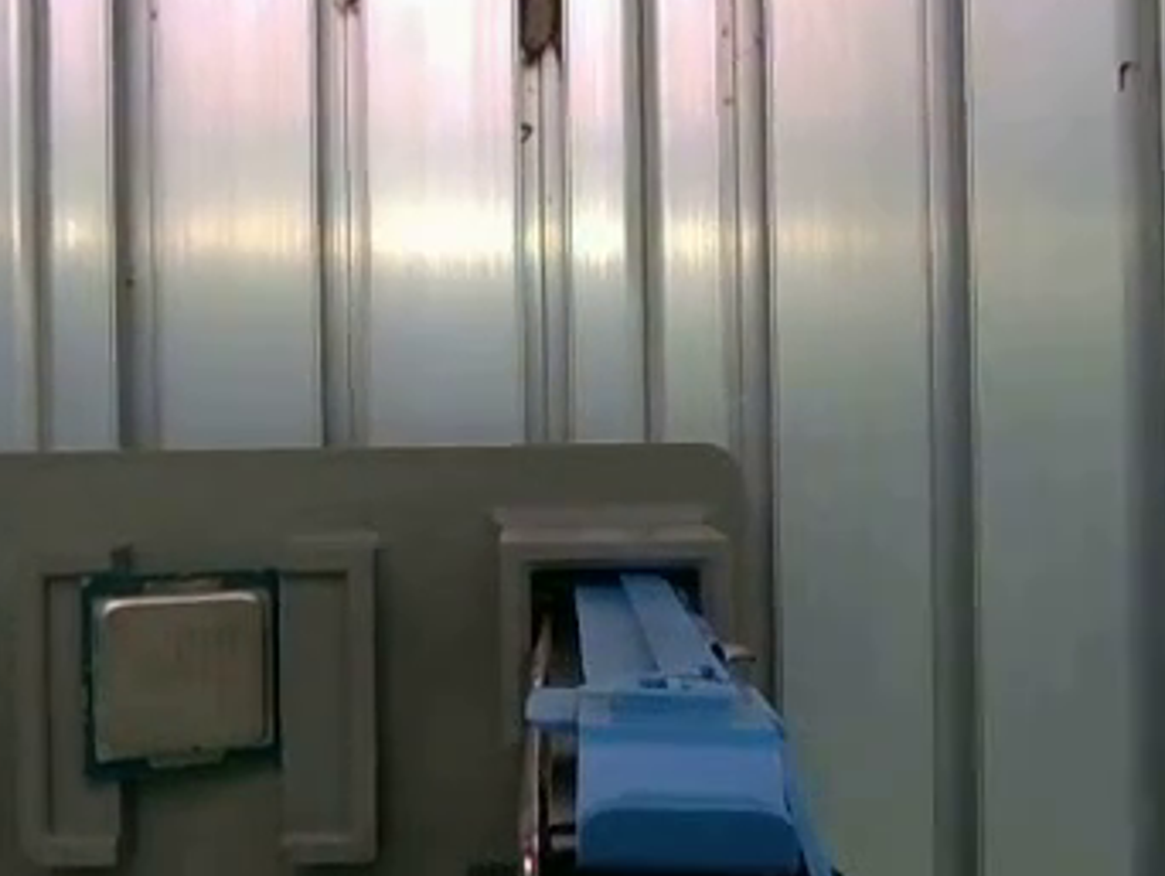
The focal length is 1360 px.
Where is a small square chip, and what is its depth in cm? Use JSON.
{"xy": [182, 662], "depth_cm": 24.9}
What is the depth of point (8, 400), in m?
0.265
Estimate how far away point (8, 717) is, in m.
0.254
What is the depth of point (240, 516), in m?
0.256
